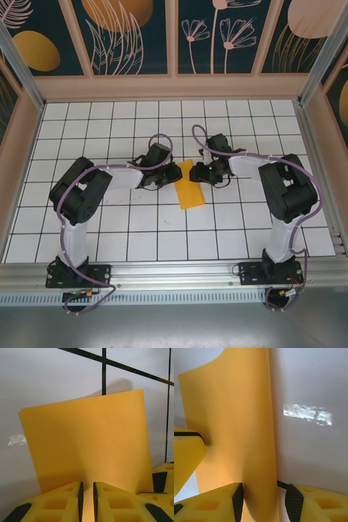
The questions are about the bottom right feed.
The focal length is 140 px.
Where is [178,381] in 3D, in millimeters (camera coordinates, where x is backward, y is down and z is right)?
(-122, -45, -70)

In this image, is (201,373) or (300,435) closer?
(300,435)

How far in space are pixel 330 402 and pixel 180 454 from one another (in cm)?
9.2

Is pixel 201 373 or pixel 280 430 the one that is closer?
pixel 280 430

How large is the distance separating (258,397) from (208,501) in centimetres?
5.8

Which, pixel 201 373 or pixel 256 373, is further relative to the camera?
pixel 201 373

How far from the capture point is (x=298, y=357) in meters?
0.070

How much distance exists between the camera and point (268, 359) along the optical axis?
7.5 centimetres

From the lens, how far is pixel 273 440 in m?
0.084

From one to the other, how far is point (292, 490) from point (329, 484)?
20mm

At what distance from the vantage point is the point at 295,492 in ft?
0.256

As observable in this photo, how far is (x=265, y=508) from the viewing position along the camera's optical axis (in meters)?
0.087

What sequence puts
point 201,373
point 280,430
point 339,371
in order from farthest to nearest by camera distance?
point 201,373
point 280,430
point 339,371

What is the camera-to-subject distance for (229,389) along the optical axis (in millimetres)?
86

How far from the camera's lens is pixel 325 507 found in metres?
0.069

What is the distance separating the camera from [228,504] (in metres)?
0.064

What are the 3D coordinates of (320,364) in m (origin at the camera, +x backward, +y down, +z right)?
(-0.066, -0.033, 0.028)

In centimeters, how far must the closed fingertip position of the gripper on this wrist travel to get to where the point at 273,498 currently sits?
0.8

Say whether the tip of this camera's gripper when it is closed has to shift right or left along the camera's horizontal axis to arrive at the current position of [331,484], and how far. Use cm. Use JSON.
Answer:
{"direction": "right", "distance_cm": 3.3}

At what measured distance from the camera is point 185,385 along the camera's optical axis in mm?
118

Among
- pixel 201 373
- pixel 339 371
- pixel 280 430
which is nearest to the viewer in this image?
pixel 339 371

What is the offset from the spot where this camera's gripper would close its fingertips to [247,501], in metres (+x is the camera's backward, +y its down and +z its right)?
(-0.002, 0.009, -0.013)

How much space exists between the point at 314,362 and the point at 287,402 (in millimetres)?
22

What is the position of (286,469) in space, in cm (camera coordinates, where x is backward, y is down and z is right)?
(-8.6, 2.1, 1.6)

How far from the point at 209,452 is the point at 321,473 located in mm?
85

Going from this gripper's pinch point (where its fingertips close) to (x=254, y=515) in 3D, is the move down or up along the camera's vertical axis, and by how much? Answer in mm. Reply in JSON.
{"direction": "down", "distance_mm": 18}

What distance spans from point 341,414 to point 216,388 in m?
0.076
